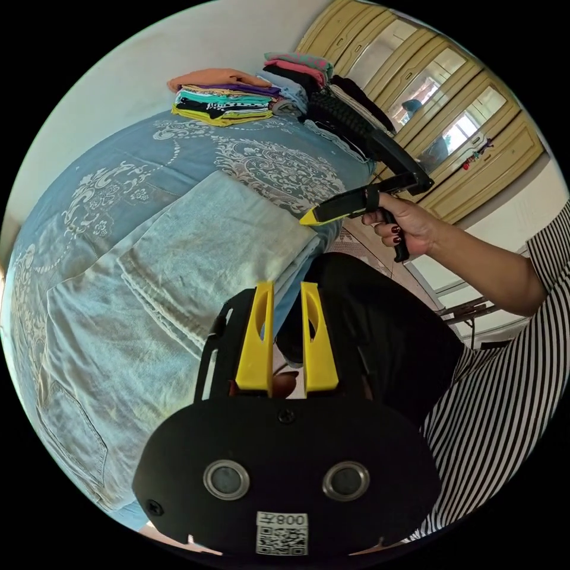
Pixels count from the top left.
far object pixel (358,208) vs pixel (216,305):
pixel (216,305)
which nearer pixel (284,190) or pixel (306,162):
pixel (284,190)
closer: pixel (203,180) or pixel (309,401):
pixel (309,401)
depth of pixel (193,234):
265 mm
